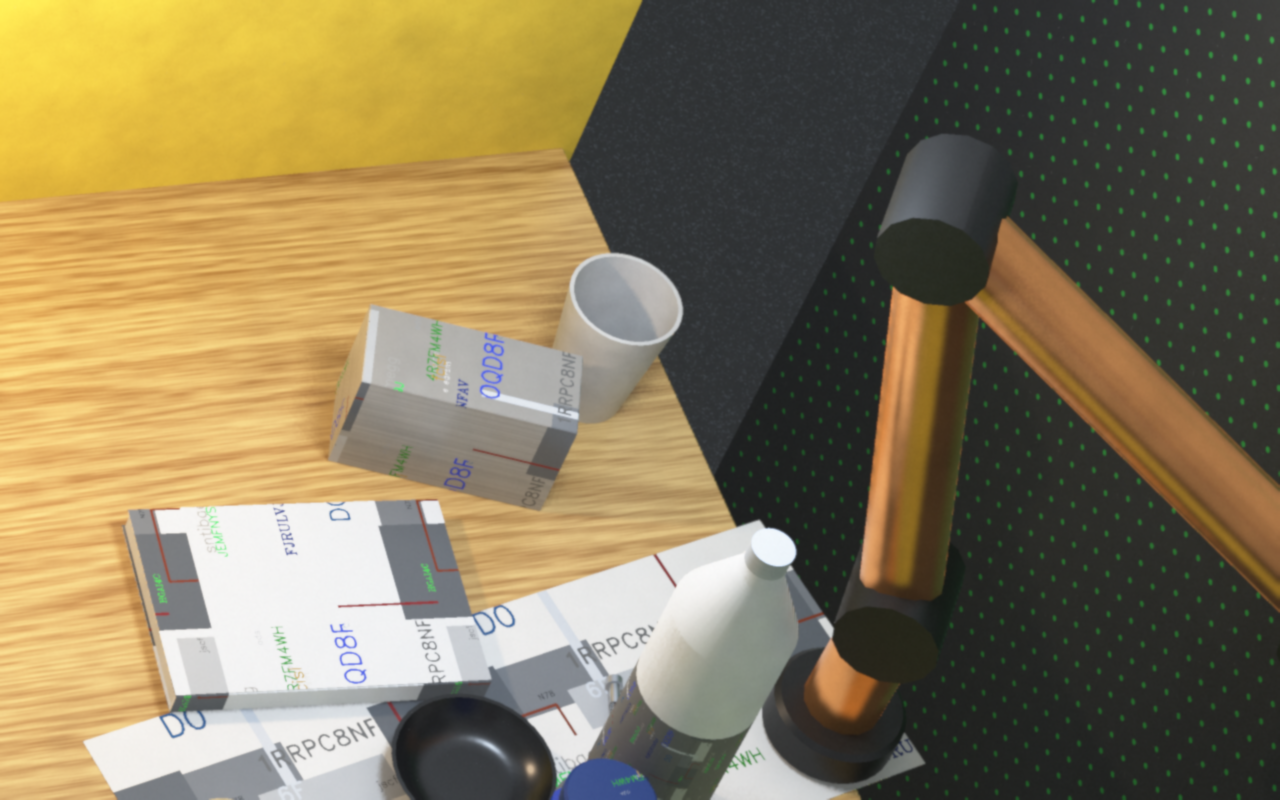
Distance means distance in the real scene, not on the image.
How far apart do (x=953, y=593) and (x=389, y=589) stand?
1.291 feet

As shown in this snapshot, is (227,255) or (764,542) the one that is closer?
(764,542)

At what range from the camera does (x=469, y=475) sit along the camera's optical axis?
12.407 feet

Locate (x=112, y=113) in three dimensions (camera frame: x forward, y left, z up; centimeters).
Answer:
(379.8, 37.8, 20.5)

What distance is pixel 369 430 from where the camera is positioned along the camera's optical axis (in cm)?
375.0

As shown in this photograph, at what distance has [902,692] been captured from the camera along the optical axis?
431.1cm

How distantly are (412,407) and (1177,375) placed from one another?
580 mm

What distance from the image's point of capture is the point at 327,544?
3.70 meters

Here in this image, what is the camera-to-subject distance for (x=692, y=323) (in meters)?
4.81

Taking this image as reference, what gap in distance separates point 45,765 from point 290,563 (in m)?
0.25

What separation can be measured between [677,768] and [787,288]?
1.37m

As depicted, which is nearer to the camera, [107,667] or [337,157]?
[107,667]

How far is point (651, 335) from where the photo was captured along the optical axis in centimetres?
385.9

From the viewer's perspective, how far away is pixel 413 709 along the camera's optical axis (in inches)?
143.03

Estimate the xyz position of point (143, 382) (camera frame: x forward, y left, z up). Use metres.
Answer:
(3.770, 0.353, 0.012)

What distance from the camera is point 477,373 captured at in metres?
3.75

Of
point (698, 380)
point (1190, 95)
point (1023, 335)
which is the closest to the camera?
point (1023, 335)
